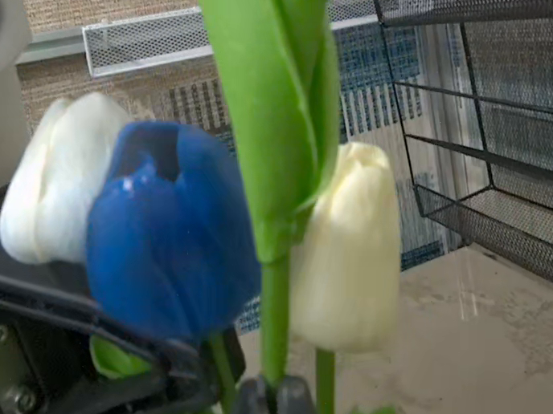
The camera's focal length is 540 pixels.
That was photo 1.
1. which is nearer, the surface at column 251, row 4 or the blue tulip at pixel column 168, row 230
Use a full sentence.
Between the surface at column 251, row 4 and the blue tulip at pixel column 168, row 230, the one closer to the camera is the surface at column 251, row 4.
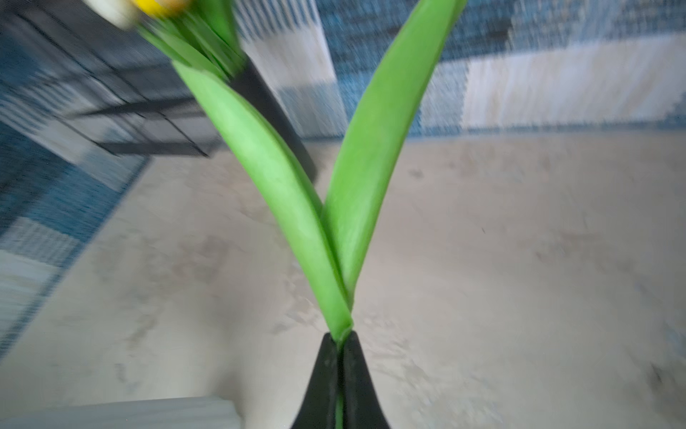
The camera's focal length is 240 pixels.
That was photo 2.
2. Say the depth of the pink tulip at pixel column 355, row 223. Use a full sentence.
Relative to the camera, the pink tulip at pixel column 355, row 223 sits at a depth of 8.3 cm.
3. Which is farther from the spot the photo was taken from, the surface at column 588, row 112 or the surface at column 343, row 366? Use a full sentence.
Of the surface at column 588, row 112 and the surface at column 343, row 366, the camera is farther from the surface at column 588, row 112.
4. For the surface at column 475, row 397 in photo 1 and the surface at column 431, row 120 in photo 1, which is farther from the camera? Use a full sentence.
Between the surface at column 475, row 397 in photo 1 and the surface at column 431, row 120 in photo 1, the more distant from the lens is the surface at column 431, row 120 in photo 1.
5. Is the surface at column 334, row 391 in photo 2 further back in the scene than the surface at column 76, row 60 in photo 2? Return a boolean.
False
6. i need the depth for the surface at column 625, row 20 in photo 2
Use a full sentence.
In camera coordinates, the surface at column 625, row 20 in photo 2 has a depth of 27.6 cm.
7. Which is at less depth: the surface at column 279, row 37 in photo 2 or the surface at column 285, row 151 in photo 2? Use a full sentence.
Comparing how far the surface at column 279, row 37 in photo 2 and the surface at column 285, row 151 in photo 2 are from the camera, the nearer is the surface at column 285, row 151 in photo 2.
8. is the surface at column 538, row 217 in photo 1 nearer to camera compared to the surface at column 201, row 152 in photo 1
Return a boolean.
False
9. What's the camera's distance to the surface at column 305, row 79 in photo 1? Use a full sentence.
The surface at column 305, row 79 in photo 1 sits 7.6 cm from the camera.
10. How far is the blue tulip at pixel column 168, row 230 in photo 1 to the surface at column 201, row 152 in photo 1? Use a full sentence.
The estimated distance from the surface at column 201, row 152 in photo 1 to the blue tulip at pixel column 168, row 230 in photo 1 is 1.4 cm.
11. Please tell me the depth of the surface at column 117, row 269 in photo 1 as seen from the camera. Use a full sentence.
Looking through the camera, the surface at column 117, row 269 in photo 1 is about 10.0 cm away.
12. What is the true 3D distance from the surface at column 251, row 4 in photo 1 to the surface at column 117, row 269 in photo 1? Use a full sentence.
The straight-line distance between the surface at column 251, row 4 in photo 1 and the surface at column 117, row 269 in photo 1 is 5.3 cm.
